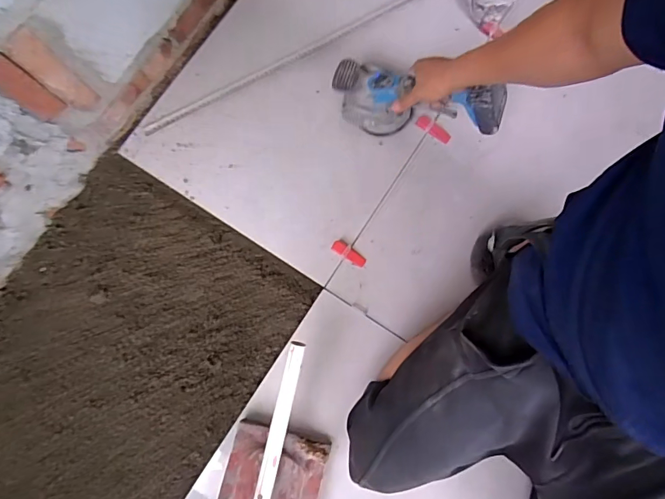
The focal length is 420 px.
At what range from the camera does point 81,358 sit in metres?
0.801

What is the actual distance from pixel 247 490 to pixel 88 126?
26.90 inches

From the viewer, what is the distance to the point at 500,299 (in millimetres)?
533

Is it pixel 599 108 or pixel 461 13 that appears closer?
pixel 599 108

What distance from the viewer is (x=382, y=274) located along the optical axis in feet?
2.623

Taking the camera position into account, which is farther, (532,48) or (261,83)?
(261,83)

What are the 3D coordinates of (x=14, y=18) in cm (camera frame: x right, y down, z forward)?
(-41.7, -30.4, 58.0)

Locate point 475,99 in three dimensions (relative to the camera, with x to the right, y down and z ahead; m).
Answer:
(0.225, -0.235, 0.659)

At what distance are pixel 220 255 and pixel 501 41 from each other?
583 millimetres

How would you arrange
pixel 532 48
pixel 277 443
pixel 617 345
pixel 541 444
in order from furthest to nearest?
pixel 277 443
pixel 541 444
pixel 532 48
pixel 617 345

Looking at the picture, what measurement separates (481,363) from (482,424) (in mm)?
91

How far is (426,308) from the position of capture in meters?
0.786

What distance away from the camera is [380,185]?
33.04 inches

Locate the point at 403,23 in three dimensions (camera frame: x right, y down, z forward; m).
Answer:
(0.152, -0.481, 0.900)

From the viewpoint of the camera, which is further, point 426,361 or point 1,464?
point 1,464

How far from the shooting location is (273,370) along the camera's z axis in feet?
2.543

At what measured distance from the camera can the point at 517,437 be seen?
21.85 inches

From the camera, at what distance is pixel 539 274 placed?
49.1 centimetres

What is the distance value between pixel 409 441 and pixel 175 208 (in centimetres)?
59.4

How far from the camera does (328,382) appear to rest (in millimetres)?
765

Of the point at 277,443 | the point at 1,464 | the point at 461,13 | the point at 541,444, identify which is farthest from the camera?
the point at 461,13

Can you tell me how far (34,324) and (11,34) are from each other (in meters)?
0.494

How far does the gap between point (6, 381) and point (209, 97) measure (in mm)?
646
